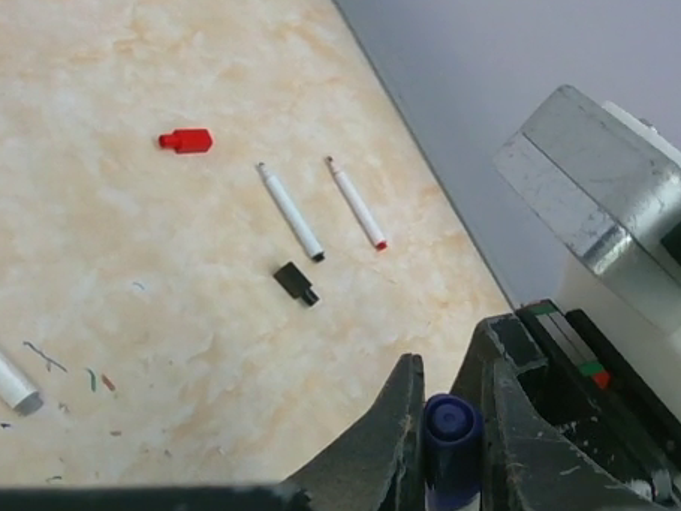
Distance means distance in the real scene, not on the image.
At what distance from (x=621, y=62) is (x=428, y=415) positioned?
20.49 inches

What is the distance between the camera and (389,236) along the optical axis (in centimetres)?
54.5

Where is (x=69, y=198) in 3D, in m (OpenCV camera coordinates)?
(-0.154, -0.032, 0.409)

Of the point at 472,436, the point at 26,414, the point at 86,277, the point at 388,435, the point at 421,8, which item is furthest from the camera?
the point at 421,8

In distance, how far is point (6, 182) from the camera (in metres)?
0.394

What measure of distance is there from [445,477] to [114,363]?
0.290 meters

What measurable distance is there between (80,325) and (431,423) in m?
0.300

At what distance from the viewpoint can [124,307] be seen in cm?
39.3

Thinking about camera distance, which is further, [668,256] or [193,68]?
[193,68]

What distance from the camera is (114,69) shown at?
47.3 cm

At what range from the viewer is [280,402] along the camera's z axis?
0.415 meters

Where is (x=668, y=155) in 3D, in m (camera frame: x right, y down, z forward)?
(0.057, -0.018, 0.107)

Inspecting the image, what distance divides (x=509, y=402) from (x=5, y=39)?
1.410ft

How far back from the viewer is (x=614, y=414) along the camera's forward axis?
5.29 inches

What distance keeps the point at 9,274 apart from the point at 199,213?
12.0 centimetres

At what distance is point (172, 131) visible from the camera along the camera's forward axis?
1.557 ft

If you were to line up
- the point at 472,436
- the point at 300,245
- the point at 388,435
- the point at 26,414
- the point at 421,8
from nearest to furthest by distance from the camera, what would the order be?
1. the point at 388,435
2. the point at 472,436
3. the point at 26,414
4. the point at 300,245
5. the point at 421,8

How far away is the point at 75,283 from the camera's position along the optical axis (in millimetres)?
386

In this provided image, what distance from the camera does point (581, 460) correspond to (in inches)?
3.28

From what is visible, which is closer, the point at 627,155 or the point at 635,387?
the point at 627,155

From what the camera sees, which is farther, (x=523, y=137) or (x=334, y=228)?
(x=334, y=228)

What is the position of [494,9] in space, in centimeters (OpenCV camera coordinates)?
(15.0, -23.7, 62.1)
